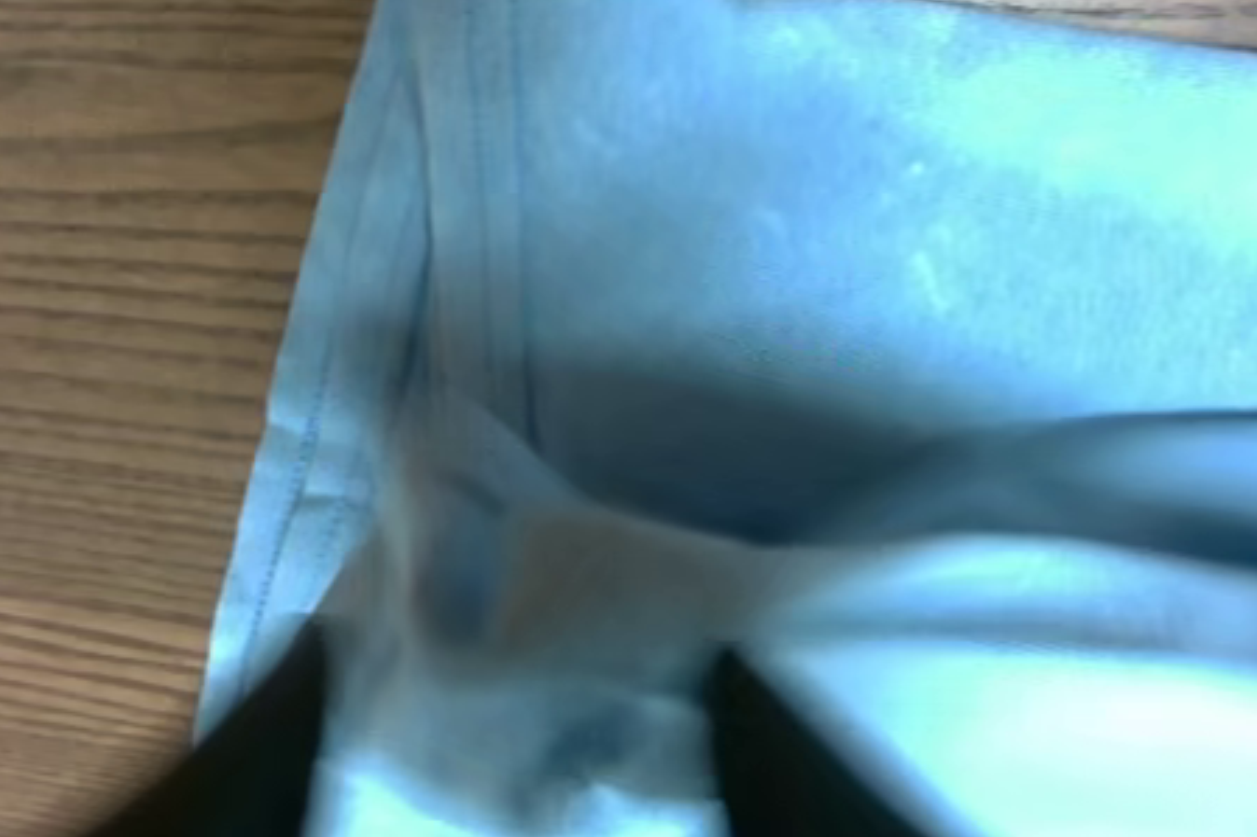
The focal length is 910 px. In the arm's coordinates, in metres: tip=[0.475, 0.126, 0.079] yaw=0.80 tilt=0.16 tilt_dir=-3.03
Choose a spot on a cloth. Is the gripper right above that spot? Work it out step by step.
Cloth: pixel (880, 295)
Where the gripper would land: (574, 381)
Gap right in the image ~ 0.052 m
Gap up in the image ~ 0.020 m
Image right, in the arm's axes = (cos(yaw), sin(yaw)) = (cos(0.80), sin(0.80)) = (0.697, 0.717)
Image up, in the arm's axes = (-sin(yaw), cos(yaw)) = (-0.717, 0.697)
Move = gap right * image right + gap up * image up = 0.052 * (0.697, 0.717) + 0.020 * (-0.717, 0.697) = (0.022, 0.051) m
New position = tip + move = (0.475, 0.126) + (0.022, 0.051) = (0.497, 0.177) m
Length of the move = sqrt(0.022**2 + 0.051**2) = 0.056 m
Lined up (within 0.02 m)? 0.056 >= 0.02, so no
